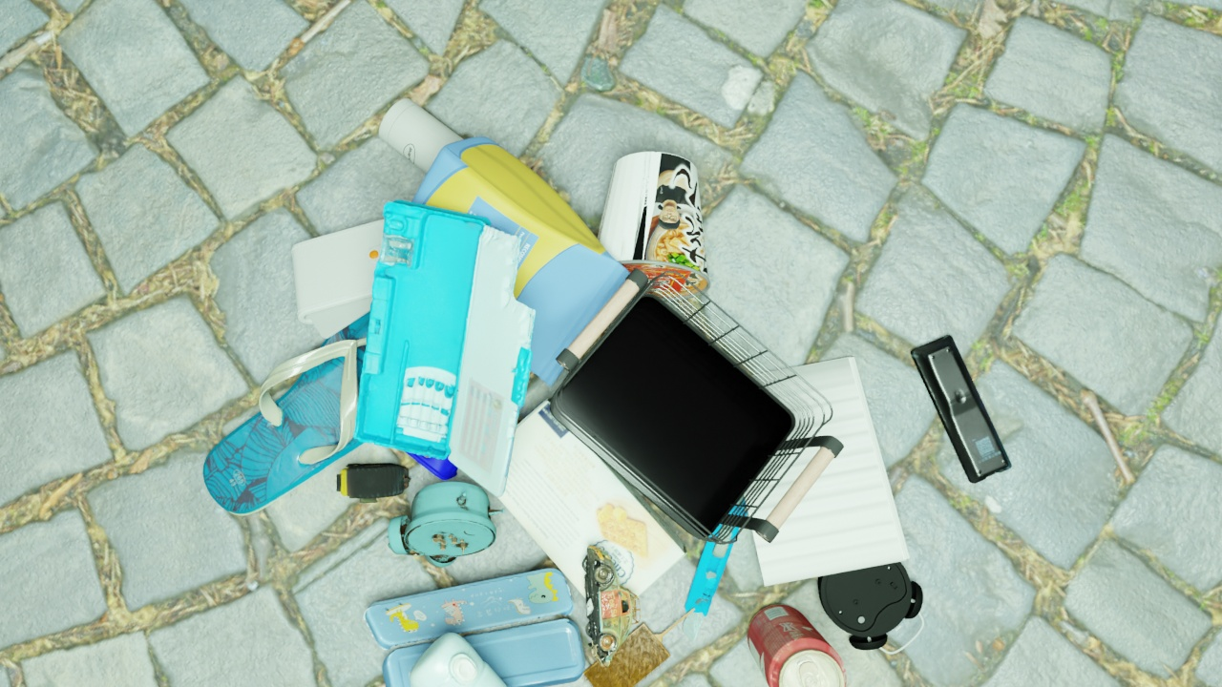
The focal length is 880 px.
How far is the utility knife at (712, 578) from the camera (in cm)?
89.9
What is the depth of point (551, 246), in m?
0.795
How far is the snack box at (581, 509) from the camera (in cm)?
88.6
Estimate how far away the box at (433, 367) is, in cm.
77.9
